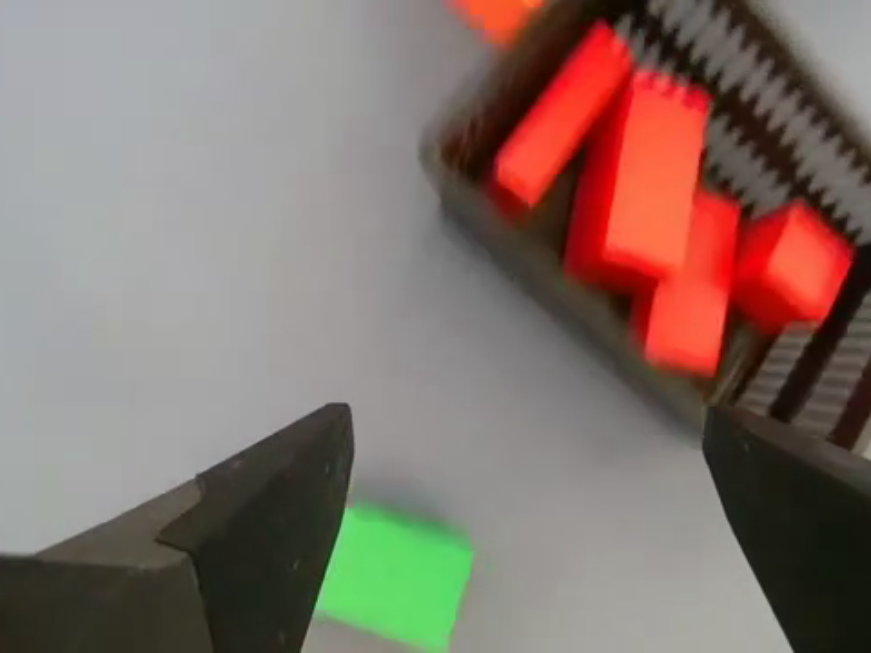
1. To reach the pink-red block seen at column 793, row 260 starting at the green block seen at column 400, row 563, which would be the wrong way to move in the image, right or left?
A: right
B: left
B
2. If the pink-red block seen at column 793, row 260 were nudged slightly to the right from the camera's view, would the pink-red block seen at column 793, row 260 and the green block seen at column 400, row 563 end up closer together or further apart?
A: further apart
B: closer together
A
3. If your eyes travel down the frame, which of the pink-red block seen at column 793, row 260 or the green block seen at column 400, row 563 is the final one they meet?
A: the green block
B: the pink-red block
A
